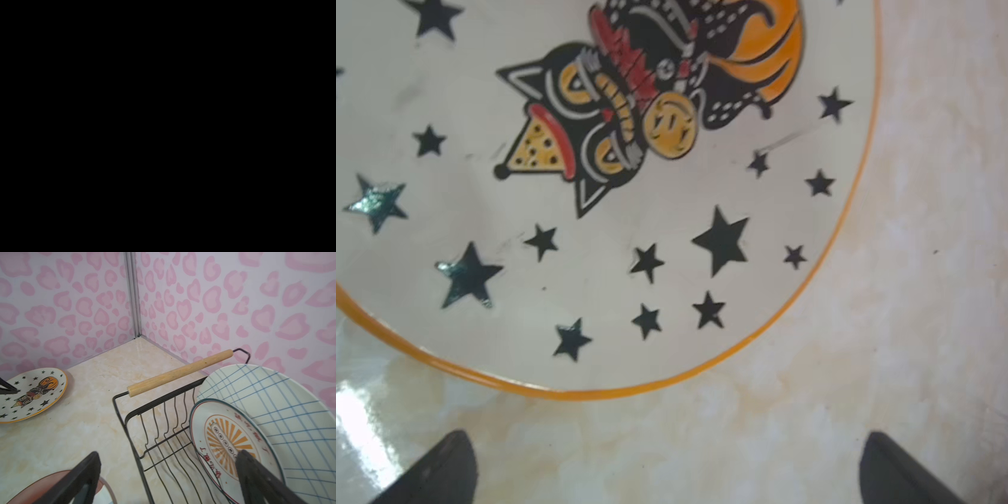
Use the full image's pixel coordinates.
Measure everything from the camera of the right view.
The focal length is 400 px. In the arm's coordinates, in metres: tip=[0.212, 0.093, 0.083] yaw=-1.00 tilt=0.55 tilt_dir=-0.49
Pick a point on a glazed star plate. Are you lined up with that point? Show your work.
Glazed star plate: at (476, 115)
Where the gripper would land: (581, 344)
Gap right in the picture ≈ -0.027 m
Gap up in the picture ≈ 0.074 m
Picture right, in the arm's axes = (cos(yaw), sin(yaw)) = (cos(-1.00), sin(-1.00)) = (0.540, -0.841)
Picture up, in the arm's axes = (-sin(yaw), cos(yaw)) = (0.841, 0.540)
Move = gap right × picture right + gap up × picture up = -0.027 × (0.540, -0.841) + 0.074 × (0.841, 0.540) = (0.048, 0.063) m
Goal = tip + move = (0.212, 0.093) + (0.048, 0.063) = (0.260, 0.156) m
Distance to move = √(0.048² + 0.063²) = 0.079 m
Lined up (within 0.02 m)? 0.079 ≥ 0.02, so no
